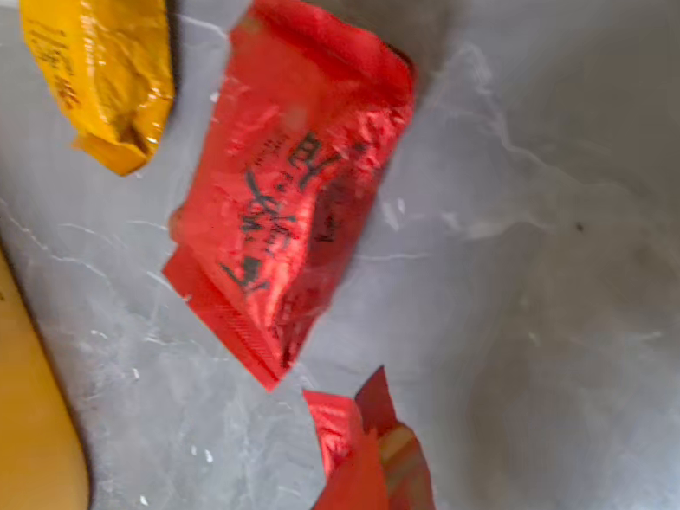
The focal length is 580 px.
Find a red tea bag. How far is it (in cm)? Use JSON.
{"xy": [314, 106], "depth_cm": 13.6}
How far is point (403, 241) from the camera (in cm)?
16.3
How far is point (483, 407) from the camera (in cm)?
15.4
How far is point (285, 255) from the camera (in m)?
0.14
